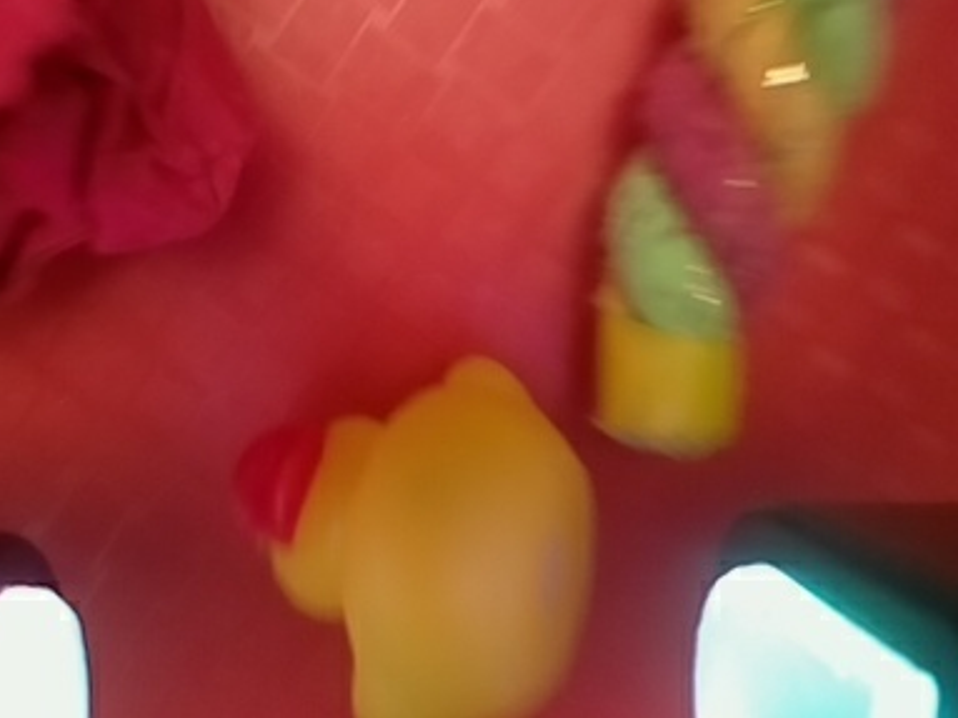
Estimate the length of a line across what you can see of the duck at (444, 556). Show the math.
Real size ≈ 2.7 cm
Endpoints: (314, 616), (589, 490)
Size in pixels = √((589 − 314)² + (616 − 490)²) = 302 px
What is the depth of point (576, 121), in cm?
8.4
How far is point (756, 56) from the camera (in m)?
0.069
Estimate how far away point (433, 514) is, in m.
0.066
